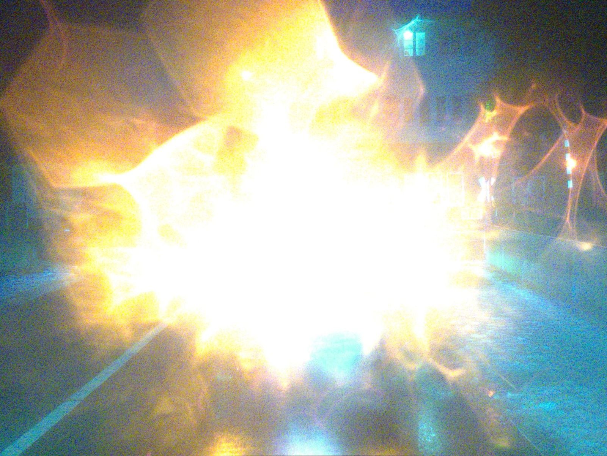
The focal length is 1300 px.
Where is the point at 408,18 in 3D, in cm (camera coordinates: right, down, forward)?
(491, -969, 6065)

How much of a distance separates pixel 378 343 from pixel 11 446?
3348 millimetres

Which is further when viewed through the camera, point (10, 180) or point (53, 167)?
point (10, 180)

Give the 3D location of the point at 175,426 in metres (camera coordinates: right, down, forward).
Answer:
(-0.88, 1.36, 8.96)

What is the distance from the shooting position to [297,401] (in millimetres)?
10465

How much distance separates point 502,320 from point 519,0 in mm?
7837

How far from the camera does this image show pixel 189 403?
33.5 ft

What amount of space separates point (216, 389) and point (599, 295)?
6470mm

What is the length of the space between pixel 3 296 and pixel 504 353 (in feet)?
36.4

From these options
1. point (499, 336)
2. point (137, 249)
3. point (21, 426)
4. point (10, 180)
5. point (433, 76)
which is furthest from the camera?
point (10, 180)

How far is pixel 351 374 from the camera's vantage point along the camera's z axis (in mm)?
10568

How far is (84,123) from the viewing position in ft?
259

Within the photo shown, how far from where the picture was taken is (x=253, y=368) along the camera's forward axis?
34.6 ft

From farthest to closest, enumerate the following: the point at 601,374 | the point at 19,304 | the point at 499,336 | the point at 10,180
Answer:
the point at 10,180
the point at 19,304
the point at 499,336
the point at 601,374

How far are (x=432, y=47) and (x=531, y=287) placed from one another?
40.7m

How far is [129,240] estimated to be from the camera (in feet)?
156

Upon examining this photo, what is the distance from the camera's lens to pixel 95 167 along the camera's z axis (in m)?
62.7

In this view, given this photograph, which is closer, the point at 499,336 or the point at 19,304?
the point at 499,336

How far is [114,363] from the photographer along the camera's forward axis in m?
12.7

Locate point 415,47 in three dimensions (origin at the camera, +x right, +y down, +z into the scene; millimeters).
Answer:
(5260, -8374, 60797)

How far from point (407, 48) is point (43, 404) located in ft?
170

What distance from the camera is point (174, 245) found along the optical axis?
156ft

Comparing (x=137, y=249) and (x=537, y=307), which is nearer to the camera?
(x=537, y=307)
